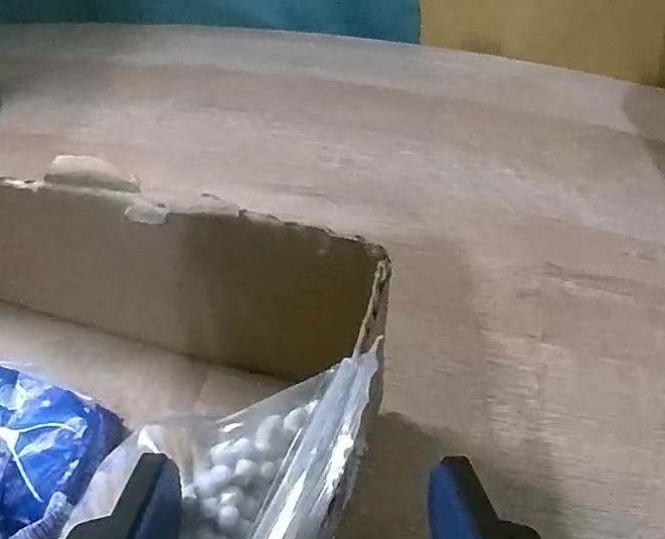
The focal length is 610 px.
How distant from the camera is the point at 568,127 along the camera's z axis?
1.057 feet

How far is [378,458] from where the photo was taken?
0.616 ft

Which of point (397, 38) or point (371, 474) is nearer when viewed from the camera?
point (371, 474)

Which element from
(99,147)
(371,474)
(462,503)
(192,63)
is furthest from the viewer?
(192,63)

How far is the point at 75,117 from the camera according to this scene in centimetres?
35.7

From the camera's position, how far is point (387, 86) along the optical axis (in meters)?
0.36

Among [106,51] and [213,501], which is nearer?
[213,501]

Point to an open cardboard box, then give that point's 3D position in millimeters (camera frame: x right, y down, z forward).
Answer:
(134, 246), at (-61, -8, 182)

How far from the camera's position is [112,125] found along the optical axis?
0.34 metres

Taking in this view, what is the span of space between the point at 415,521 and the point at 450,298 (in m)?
0.09

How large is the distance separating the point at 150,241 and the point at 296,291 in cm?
4.7

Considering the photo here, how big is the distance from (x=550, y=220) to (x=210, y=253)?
0.16 metres

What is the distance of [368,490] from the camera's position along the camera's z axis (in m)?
0.18

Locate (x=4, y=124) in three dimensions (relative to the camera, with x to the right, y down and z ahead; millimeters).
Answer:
(-217, -101, 360)

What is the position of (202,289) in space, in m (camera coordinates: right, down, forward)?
(-0.040, 0.006, 0.184)

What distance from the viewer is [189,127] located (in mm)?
336

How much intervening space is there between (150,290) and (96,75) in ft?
0.89

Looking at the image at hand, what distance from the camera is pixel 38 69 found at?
41.7 cm
